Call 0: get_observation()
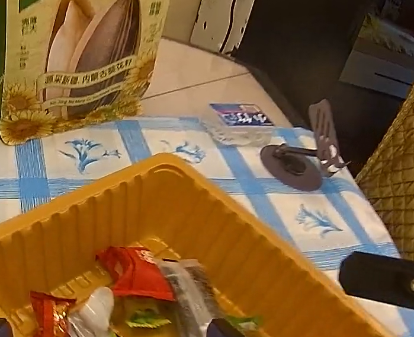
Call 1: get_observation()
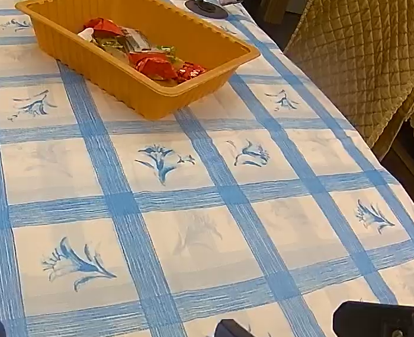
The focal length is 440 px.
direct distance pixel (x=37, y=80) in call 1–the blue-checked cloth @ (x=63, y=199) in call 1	20.6 centimetres
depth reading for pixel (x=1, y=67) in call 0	37.0 centimetres
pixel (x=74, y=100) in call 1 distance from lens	50.7 centimetres
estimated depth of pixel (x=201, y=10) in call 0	115.8 centimetres
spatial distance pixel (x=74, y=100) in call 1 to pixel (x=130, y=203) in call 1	17.3 centimetres
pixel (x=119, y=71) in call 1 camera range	48.5 centimetres
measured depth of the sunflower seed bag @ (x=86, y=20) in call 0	40.3 centimetres
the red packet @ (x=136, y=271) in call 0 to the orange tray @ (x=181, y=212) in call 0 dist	8.1 centimetres
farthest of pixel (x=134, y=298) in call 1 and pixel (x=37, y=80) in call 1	pixel (x=37, y=80) in call 1
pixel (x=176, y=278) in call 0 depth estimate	33.2 centimetres
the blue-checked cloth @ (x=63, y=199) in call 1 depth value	39.0 centimetres
